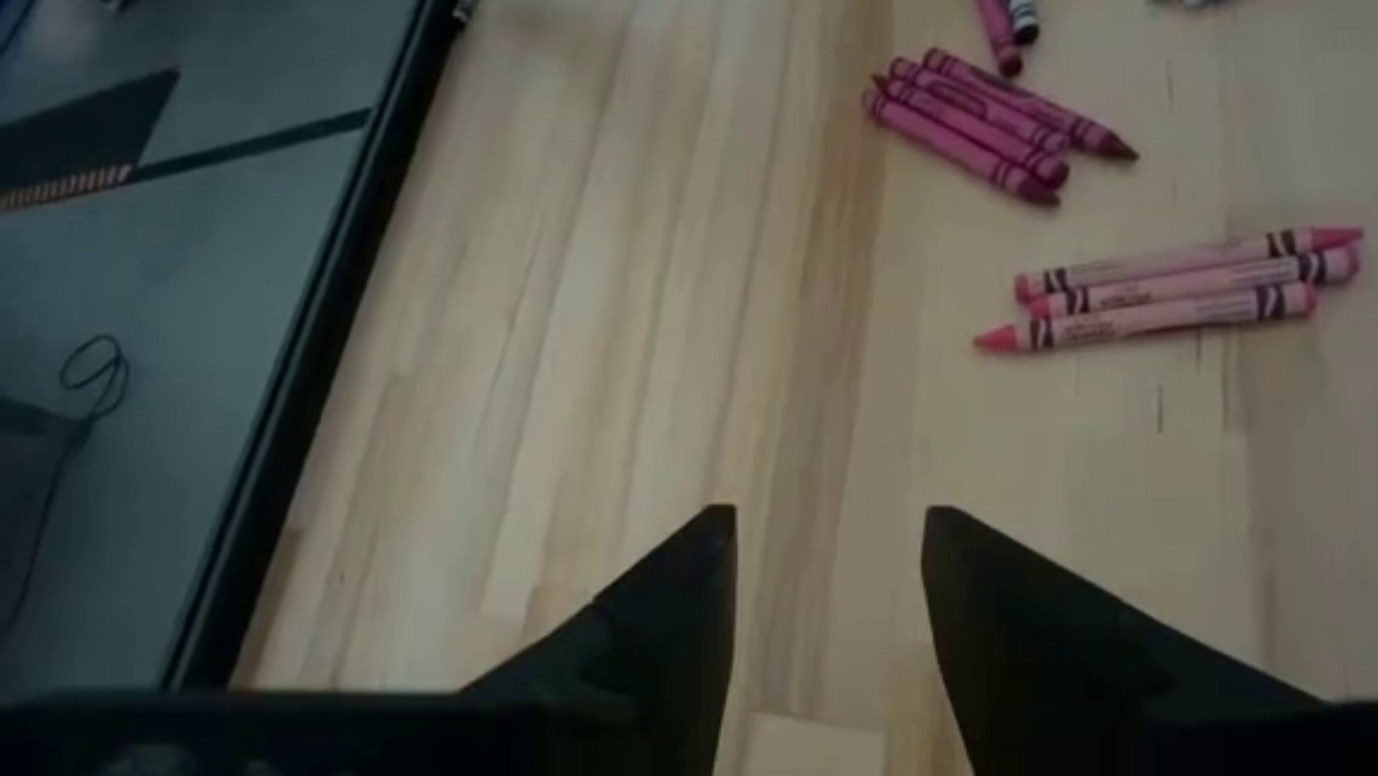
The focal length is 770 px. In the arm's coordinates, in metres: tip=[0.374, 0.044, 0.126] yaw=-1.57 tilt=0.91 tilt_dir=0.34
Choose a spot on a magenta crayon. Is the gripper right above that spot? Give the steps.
Magenta crayon: pixel (891, 115)
Going straight down, the gripper lands at: (988, 679)
Offset right in the image: about -0.005 m
Offset up in the image: about 0.201 m
Image right, in the arm's axes = (cos(yaw), sin(yaw)) = (cos(-1.57), sin(-1.57)) = (0.001, -1.000)
Image up, in the arm's axes = (-sin(yaw), cos(yaw)) = (1.000, 0.001)
Move = offset right * image right + offset up * image up = -0.005 * (0.001, -1.000) + 0.201 * (1.000, 0.001) = (0.201, 0.005) m
New position = tip + move = (0.374, 0.044) + (0.201, 0.005) = (0.575, 0.049) m
Length of the move = sqrt(0.201^2 + 0.005^2) = 0.201 m
Lined up (within 0.02 m)? 0.201 >= 0.02, so no
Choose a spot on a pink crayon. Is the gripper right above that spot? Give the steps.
Pink crayon: pixel (1329, 265)
Going straight down, the gripper lands at: (988, 679)
Offset right in the image: about 0.108 m
Offset up in the image: about 0.099 m
Image right, in the arm's axes = (cos(yaw), sin(yaw)) = (cos(-1.57), sin(-1.57)) = (0.001, -1.000)
Image up, in the arm's axes = (-sin(yaw), cos(yaw)) = (1.000, 0.001)
Move = offset right * image right + offset up * image up = 0.108 * (0.001, -1.000) + 0.099 * (1.000, 0.001) = (0.099, -0.108) m
New position = tip + move = (0.374, 0.044) + (0.099, -0.108) = (0.473, -0.064) m
Length of the move = sqrt(0.099^2 + (-0.108)^2) = 0.147 m
Lined up (within 0.02 m)? 0.147 >= 0.02, so no
